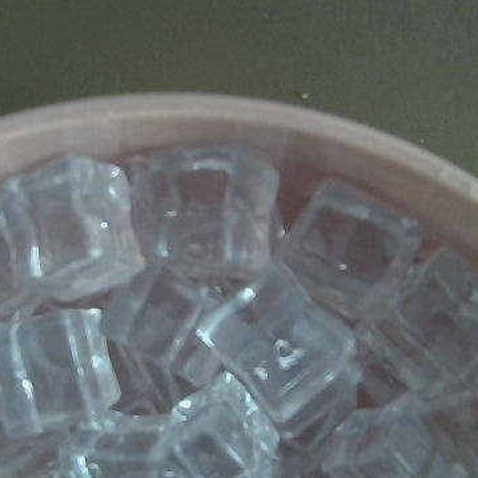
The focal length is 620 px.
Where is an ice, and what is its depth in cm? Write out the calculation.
Pixel: (55, 378)
Opposite edges: (39, 315), (66, 427)
Apparent span = sqrt((66 - 39)^2 + (427 - 315)^2) = 115 px
Real span ≈ 2.6 cm
Distance = focal length * real span / apparent span = 620 * 2.6 / 115 = 14.0 cm
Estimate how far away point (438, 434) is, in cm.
13.6
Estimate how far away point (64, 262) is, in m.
0.124
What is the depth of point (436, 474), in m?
0.138
